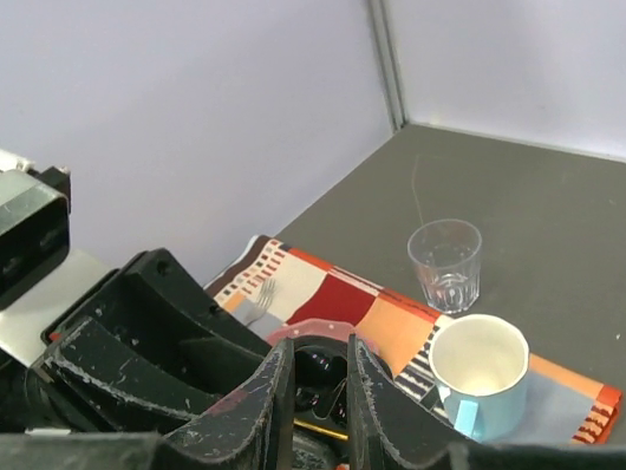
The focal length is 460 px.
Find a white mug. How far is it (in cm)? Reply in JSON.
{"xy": [478, 353], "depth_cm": 42.8}
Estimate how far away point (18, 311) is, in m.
0.189
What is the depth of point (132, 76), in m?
0.588
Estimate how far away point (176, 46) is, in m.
0.612
